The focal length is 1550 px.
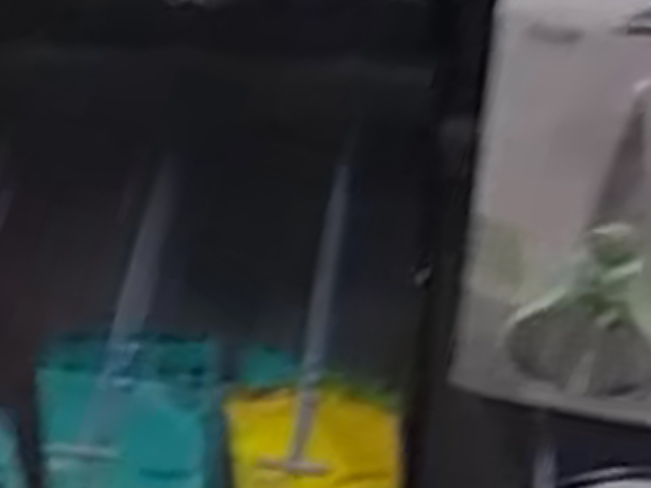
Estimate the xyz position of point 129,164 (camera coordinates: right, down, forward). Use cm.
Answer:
(-15.4, -6.2, 120.6)

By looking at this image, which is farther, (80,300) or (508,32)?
(80,300)

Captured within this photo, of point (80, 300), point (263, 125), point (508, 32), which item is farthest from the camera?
point (80, 300)

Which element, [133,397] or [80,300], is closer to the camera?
[133,397]

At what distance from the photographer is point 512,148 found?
2.331 feet

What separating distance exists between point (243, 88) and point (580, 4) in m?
0.471

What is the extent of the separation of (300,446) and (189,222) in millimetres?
396

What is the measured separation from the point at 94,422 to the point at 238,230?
1.275ft

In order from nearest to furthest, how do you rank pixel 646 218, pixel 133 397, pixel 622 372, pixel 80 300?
1. pixel 646 218
2. pixel 622 372
3. pixel 133 397
4. pixel 80 300

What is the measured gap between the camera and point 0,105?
1143mm

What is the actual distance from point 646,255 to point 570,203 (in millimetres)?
43

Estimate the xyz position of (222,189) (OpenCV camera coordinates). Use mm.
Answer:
(-81, -43, 1221)

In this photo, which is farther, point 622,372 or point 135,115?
point 135,115

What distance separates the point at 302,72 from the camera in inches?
41.61

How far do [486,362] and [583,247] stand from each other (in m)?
0.114

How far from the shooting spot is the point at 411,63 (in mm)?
1048

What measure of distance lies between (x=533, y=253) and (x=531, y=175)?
5.2 centimetres

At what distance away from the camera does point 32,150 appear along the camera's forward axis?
120.6cm

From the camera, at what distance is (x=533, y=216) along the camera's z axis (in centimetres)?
74.0

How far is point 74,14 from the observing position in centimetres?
101.5

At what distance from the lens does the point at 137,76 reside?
1084mm

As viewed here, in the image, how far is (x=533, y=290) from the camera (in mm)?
772

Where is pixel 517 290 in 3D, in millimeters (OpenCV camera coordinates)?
(95, 23, 784)
